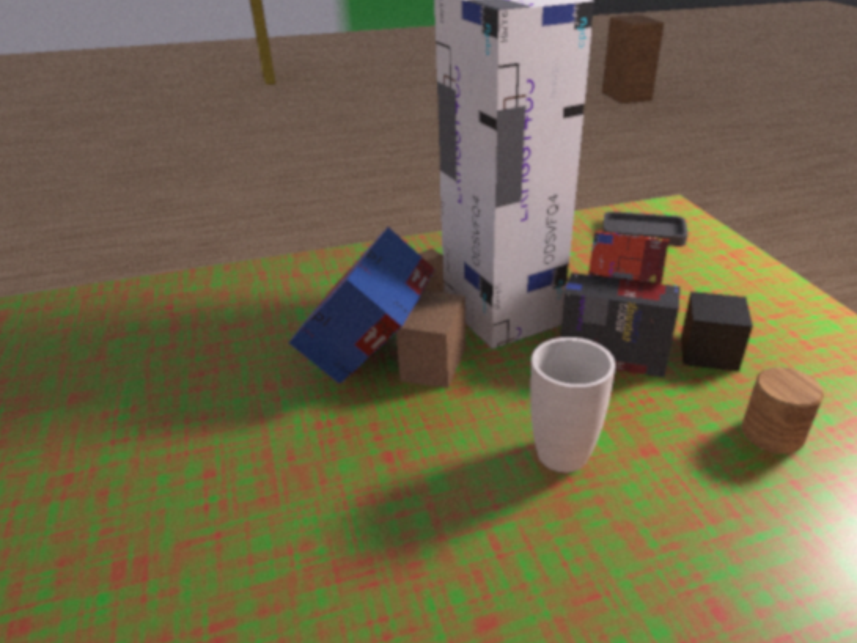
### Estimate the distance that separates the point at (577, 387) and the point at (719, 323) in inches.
6.7 inches

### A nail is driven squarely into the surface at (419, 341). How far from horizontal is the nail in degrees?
0°

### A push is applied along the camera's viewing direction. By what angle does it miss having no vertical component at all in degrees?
33°

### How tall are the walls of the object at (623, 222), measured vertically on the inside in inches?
0.3 inches

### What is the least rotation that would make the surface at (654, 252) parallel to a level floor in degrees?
58°

